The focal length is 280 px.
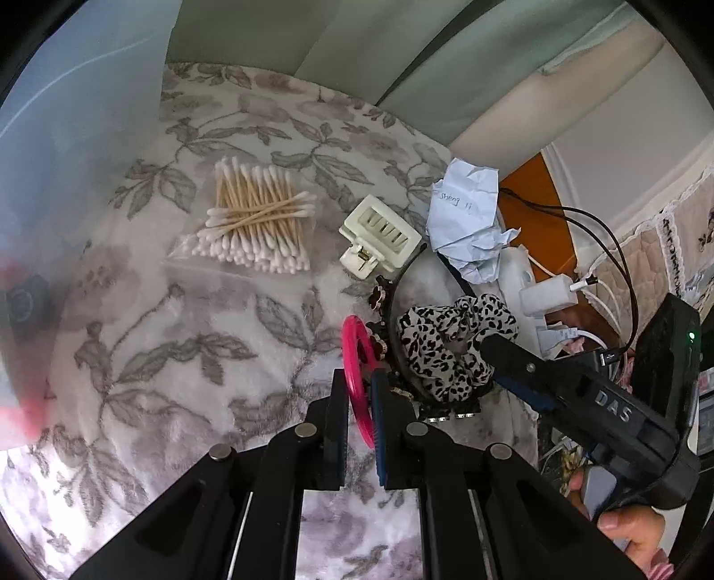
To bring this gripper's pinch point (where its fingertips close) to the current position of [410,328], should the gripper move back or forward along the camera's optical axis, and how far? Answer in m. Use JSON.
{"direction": "forward", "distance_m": 0.051}

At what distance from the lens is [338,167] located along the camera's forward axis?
0.744 feet

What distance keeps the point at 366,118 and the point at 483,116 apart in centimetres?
17.5

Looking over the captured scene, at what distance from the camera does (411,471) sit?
0.069m

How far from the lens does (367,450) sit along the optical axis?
0.501 feet

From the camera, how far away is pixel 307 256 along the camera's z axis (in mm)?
167

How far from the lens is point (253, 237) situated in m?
0.149

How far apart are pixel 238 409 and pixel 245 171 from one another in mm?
144

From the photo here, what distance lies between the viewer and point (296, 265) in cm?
16.4

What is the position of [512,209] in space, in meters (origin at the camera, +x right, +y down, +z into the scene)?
(0.222, -0.137, 0.319)

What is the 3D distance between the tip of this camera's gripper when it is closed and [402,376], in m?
0.054

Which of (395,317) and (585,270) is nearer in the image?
(395,317)

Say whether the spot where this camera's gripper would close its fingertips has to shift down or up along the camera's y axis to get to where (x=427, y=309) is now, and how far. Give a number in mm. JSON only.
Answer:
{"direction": "up", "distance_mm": 33}

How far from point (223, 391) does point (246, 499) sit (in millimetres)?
81

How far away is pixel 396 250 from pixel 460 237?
0.056 metres

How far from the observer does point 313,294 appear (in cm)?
17.4

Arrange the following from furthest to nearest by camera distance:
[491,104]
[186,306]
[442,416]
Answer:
[491,104], [442,416], [186,306]

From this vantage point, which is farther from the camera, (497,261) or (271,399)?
(497,261)

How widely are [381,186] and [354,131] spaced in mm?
86

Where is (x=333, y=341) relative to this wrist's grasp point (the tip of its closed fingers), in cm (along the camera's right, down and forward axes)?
(-1.3, -1.3, 3.8)

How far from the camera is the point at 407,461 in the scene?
0.073 meters

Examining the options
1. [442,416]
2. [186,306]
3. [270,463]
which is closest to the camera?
[270,463]

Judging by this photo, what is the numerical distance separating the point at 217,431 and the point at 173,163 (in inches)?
7.65

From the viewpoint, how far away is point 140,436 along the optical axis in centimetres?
10.0

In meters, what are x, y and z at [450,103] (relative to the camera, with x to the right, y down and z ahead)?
(0.124, -0.264, 0.265)

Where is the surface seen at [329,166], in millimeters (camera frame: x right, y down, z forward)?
(-22, -126, 222)

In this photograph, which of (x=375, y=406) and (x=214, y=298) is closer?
(x=375, y=406)
